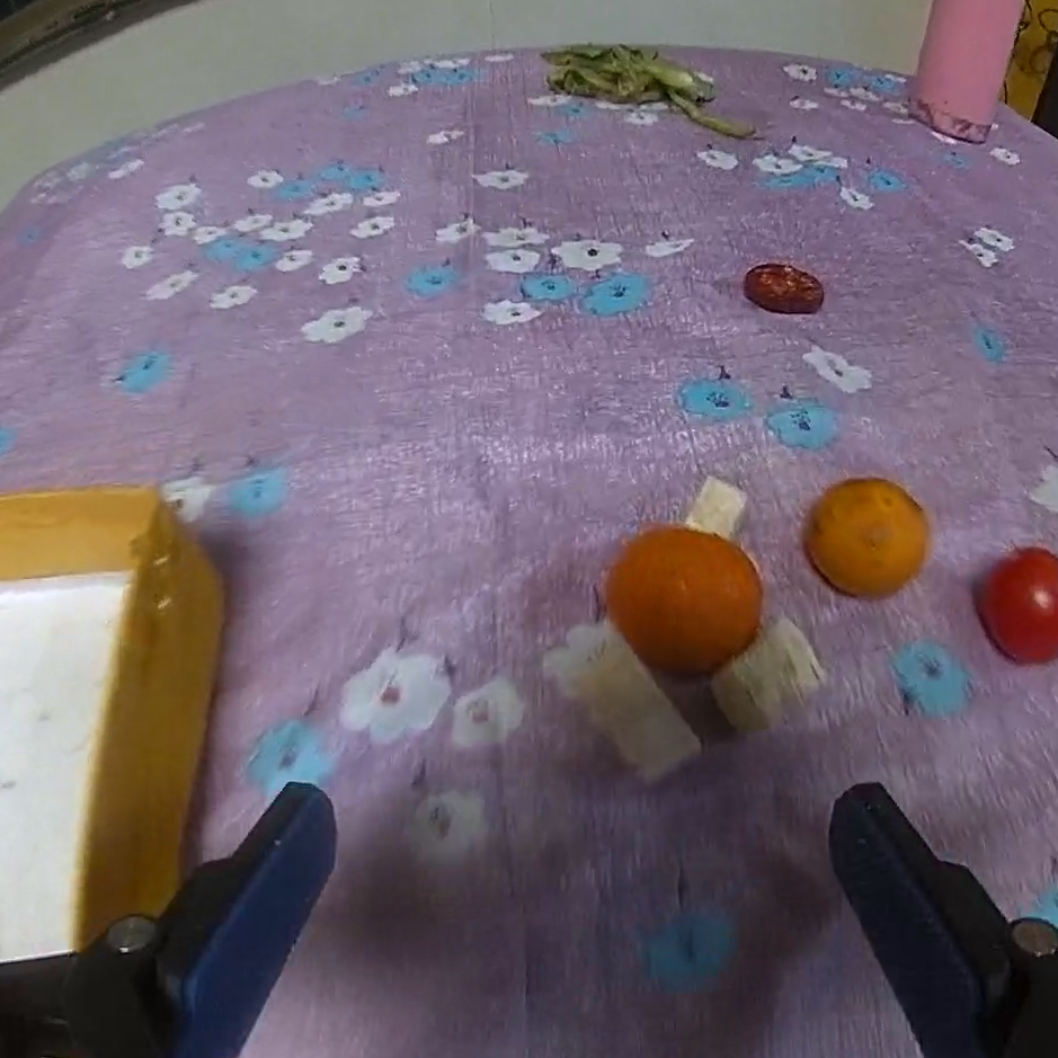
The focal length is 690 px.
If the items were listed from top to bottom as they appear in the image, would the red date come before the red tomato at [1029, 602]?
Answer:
yes
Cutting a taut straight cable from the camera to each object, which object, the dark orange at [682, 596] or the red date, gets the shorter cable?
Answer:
the dark orange
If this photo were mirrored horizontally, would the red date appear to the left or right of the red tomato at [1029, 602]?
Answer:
right
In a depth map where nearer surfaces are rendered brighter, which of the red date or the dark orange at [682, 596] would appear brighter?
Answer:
the dark orange
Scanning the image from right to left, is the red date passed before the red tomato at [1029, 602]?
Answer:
no
